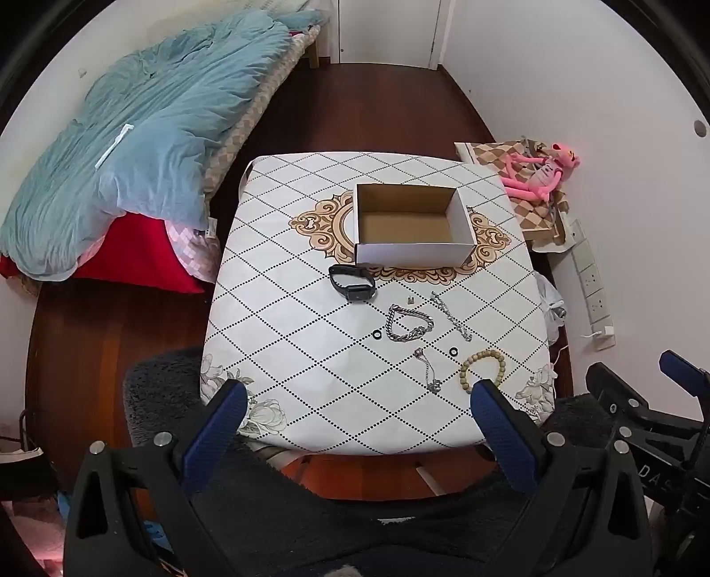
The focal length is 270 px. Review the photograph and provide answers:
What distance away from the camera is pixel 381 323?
1.315 ft

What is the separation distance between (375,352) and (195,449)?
33.0 centimetres

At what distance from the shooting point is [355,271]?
1.377 ft

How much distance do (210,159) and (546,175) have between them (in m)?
1.041

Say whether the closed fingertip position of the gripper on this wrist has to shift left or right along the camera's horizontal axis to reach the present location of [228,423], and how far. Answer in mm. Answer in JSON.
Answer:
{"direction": "left", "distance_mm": 48}

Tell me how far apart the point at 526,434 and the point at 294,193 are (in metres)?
0.524

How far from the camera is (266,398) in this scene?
355 millimetres

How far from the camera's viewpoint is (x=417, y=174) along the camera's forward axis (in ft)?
1.705

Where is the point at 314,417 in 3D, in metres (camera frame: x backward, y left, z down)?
(-0.347, 0.059, 0.159)

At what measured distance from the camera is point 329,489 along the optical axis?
66.7cm

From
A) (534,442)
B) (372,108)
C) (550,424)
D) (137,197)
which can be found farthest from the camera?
(372,108)

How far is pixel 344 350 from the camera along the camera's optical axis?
1.261 ft

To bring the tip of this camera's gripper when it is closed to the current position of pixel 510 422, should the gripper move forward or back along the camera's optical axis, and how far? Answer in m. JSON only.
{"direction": "back", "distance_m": 0.054}

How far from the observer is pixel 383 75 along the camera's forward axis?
161.0 centimetres

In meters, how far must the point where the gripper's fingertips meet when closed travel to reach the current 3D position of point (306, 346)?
0.266

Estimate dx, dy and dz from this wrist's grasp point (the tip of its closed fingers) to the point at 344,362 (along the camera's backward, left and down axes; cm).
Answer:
(-24.7, 1.8, 5.1)

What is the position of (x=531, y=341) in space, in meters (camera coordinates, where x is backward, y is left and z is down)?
(-0.392, -0.297, 0.068)

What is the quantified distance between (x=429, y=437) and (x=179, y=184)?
609mm

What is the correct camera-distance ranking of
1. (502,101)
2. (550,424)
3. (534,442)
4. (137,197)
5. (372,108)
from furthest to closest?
(372,108) > (502,101) > (137,197) > (550,424) > (534,442)

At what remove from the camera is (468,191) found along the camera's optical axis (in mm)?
509

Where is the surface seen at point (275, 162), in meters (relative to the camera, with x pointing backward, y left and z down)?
(-0.528, 0.182, -0.309)

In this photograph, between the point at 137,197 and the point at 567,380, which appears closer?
the point at 137,197

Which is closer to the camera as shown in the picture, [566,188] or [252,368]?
[252,368]

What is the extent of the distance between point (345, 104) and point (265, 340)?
1.640 m

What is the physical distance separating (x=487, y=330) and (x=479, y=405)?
0.337 metres

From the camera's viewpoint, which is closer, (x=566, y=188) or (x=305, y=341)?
(x=305, y=341)

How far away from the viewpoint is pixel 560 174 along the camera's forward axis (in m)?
0.666
